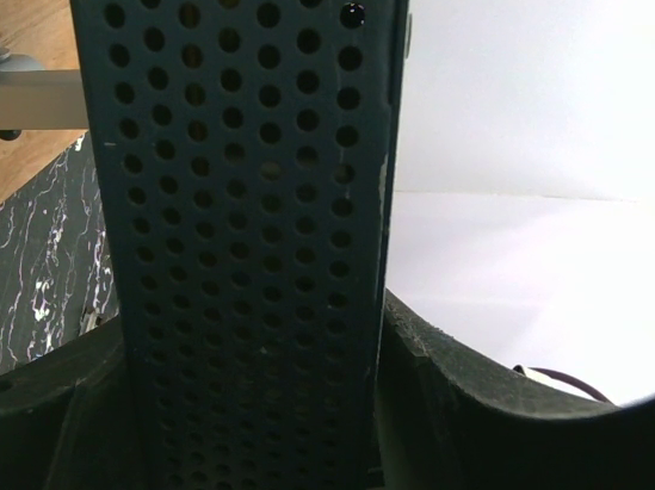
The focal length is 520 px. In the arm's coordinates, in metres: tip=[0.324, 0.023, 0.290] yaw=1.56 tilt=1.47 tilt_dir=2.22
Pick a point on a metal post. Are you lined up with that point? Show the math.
Metal post: at (10, 97)
Spot straight below the gripper: left of the image
Gap right in the image ≈ 0.162 m
Gap up in the image ≈ 0.054 m
Image right, in the arm's axes = (cos(yaw), sin(yaw)) = (cos(1.56), sin(1.56)) = (0.011, 1.000)
Image up, in the arm's axes = (-sin(yaw), cos(yaw)) = (-1.000, 0.011)
Move = gap right × image right + gap up × image up = 0.162 × (0.011, 1.000) + 0.054 × (-1.000, 0.011) = (-0.052, 0.163) m
Goal = tip + move = (0.324, 0.023) + (-0.052, 0.163) = (0.272, 0.186) m
Distance to move = √((-0.052)² + 0.163²) = 0.171 m
Lined up (within 0.02 m)? 0.171 ≥ 0.02, so no
